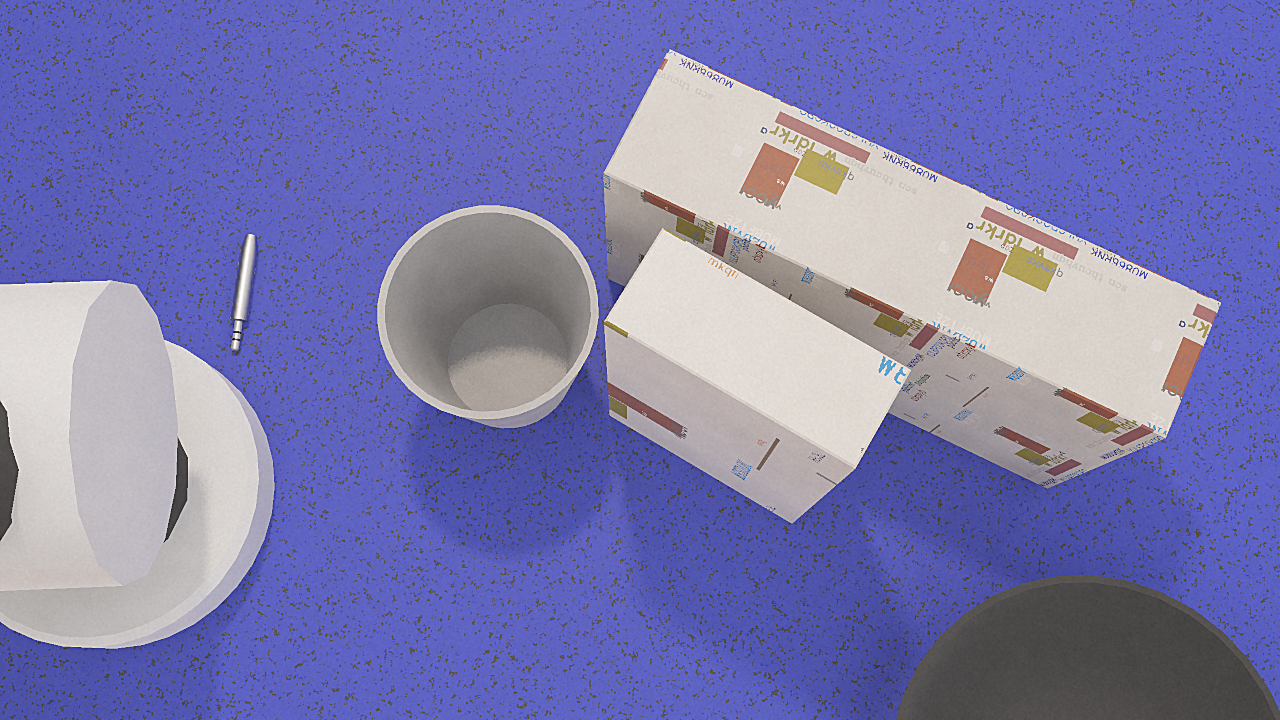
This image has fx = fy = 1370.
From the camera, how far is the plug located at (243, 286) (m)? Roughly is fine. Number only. 0.63
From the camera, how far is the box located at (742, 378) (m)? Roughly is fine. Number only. 0.45
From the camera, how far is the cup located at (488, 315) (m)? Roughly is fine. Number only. 0.63
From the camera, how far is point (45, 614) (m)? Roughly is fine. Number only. 0.57
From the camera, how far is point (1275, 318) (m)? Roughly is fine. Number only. 0.64
